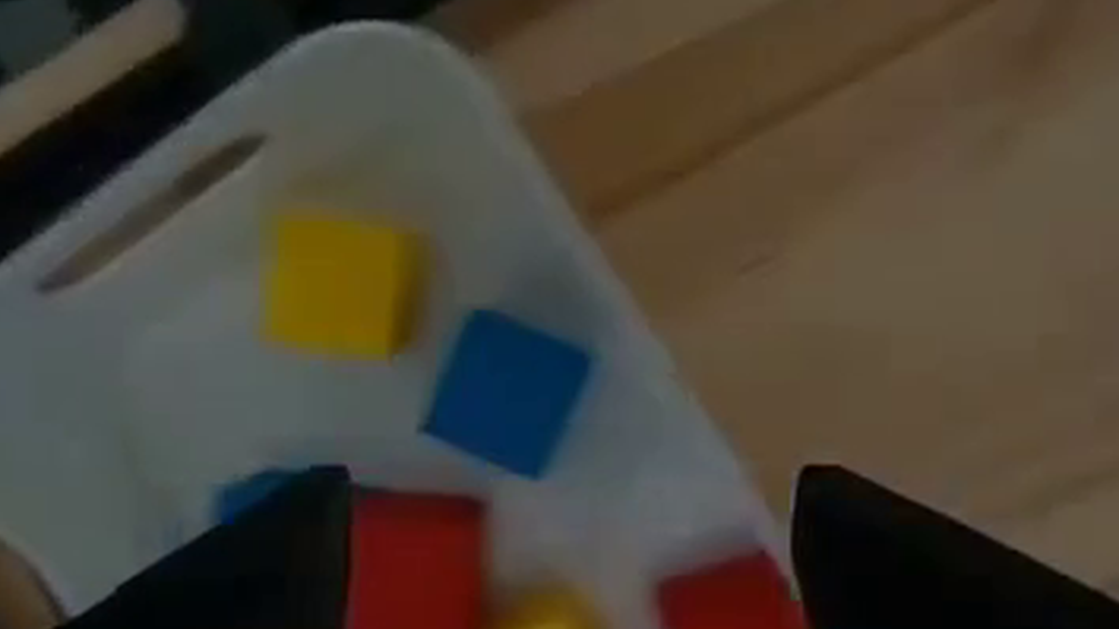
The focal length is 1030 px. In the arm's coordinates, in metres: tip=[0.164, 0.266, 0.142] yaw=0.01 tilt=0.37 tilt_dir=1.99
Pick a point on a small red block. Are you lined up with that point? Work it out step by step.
Small red block: at (728, 608)
Where the gripper would land: (627, 414)
Gap right in the image ~ 0.024 m
Gap up in the image ~ -0.042 m
Image right, in the arm's axes = (cos(yaw), sin(yaw)) = (cos(0.01), sin(0.01)) = (1.000, 0.010)
Image up, in the arm's axes = (-sin(yaw), cos(yaw)) = (-0.010, 1.000)
Move = gap right * image right + gap up * image up = 0.024 * (1.000, 0.010) + (-0.042) * (-0.010, 1.000) = (0.024, -0.042) m
Target = tip + move = (0.164, 0.266) + (0.024, -0.042) = (0.188, 0.224) m
Distance to move = sqrt(0.024**2 + (-0.042)**2) = 0.048 m
Lined up (within 0.02 m)? 0.048 >= 0.02, so no
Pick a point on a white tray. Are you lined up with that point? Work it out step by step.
White tray: at (83, 396)
Where the gripper would land: (627, 414)
Gap right in the image ~ -0.141 m
Gap up in the image ~ 0.003 m
Image right, in the arm's axes = (cos(yaw), sin(yaw)) = (cos(0.01), sin(0.01)) = (1.000, 0.010)
Image up, in the arm's axes = (-sin(yaw), cos(yaw)) = (-0.010, 1.000)
Move = gap right * image right + gap up * image up = -0.141 * (1.000, 0.010) + 0.003 * (-0.010, 1.000) = (-0.141, 0.002) m
Target = tip + move = (0.164, 0.266) + (-0.141, 0.002) = (0.023, 0.268) m
Distance to move = sqrt((-0.141)**2 + 0.002**2) = 0.141 m
Lined up (within 0.02 m)? 0.141 >= 0.02, so no
